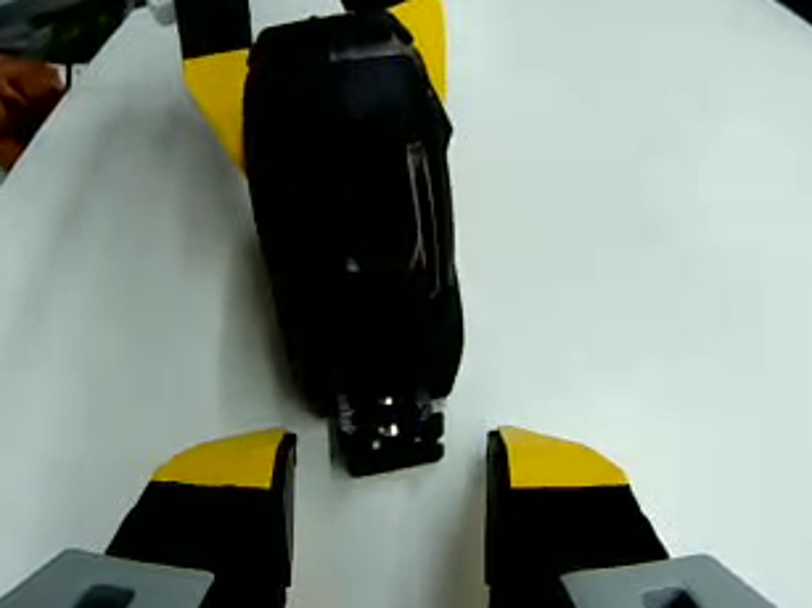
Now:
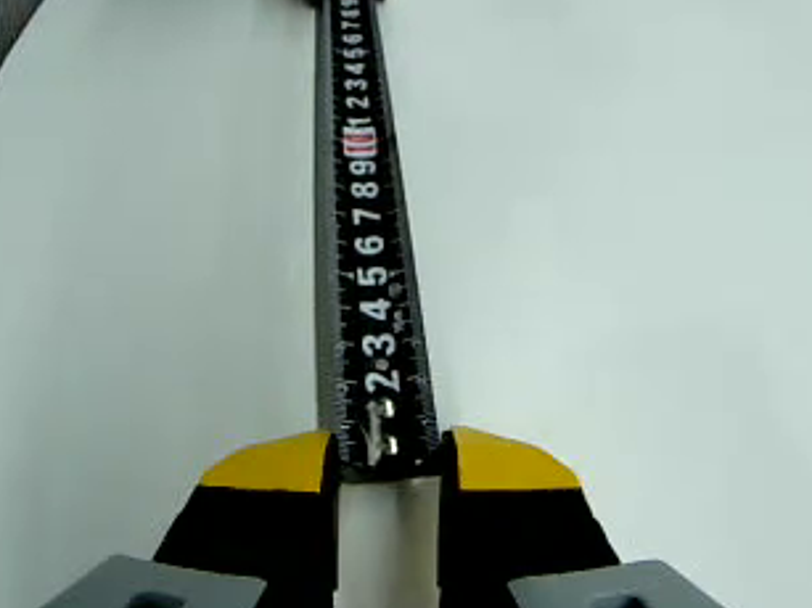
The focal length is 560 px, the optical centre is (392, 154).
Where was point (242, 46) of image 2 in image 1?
hidden
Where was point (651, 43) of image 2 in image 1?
out of view
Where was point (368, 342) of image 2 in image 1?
out of view
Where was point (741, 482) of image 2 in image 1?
out of view
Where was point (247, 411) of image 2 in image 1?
out of view
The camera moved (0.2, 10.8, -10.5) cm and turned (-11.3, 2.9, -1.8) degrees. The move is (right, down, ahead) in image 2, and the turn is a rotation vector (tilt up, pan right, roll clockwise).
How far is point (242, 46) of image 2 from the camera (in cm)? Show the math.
Same point in image 1: hidden, so can't triangulate
Depth by eye ≈ 23.7 cm
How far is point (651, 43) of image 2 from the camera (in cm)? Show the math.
Same point in image 1: out of view, so can't triangulate
Depth by eye ≈ 23.6 cm
